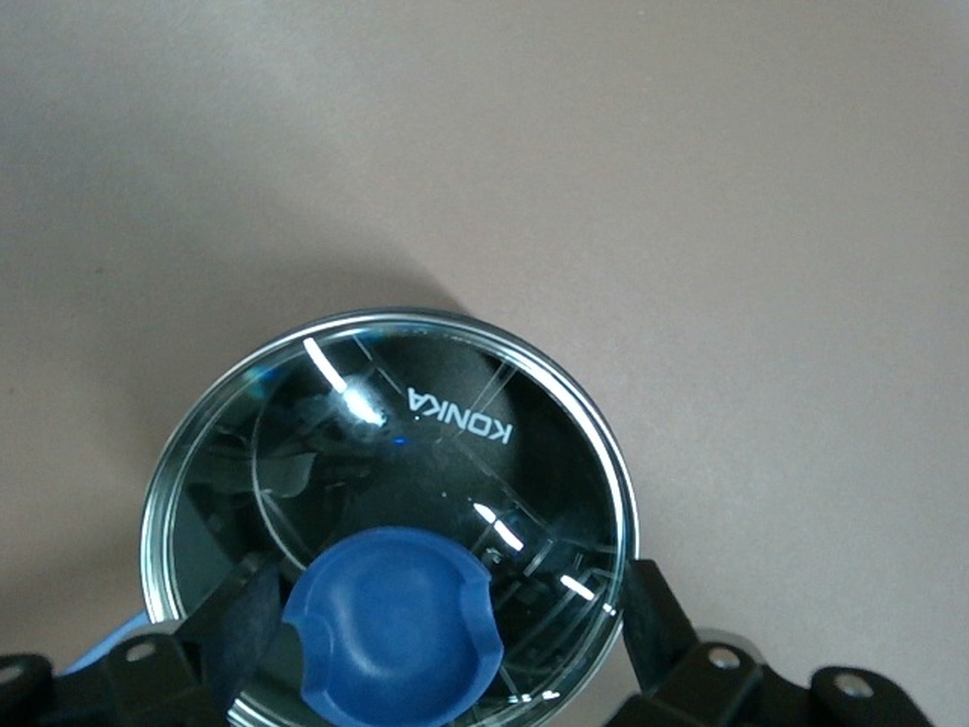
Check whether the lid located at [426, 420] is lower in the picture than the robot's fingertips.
no
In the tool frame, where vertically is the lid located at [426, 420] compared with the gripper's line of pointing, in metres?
0.035 metres up
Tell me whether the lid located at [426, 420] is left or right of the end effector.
left
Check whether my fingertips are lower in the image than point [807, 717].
no
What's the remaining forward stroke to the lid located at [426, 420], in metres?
about 0.076 metres
